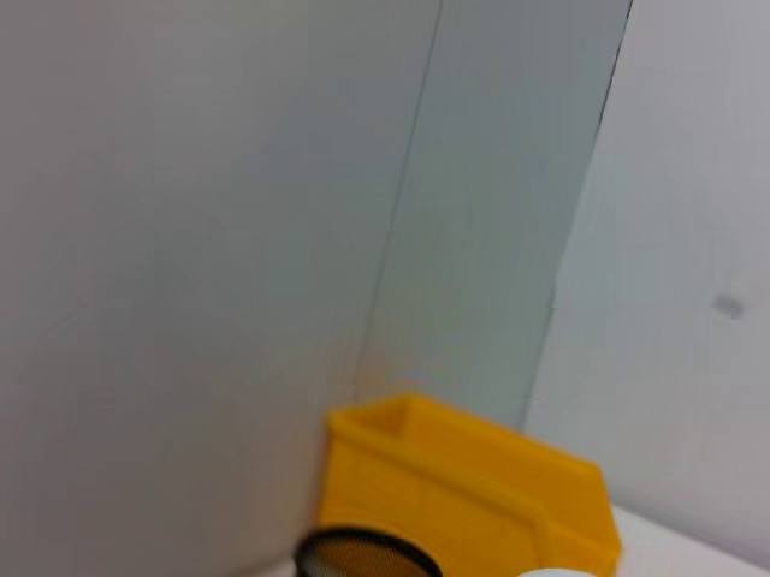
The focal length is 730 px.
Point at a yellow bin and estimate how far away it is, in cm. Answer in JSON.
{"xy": [498, 505], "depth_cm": 50.5}
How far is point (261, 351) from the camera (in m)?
0.495
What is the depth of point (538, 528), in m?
0.488
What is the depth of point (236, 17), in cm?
40.2
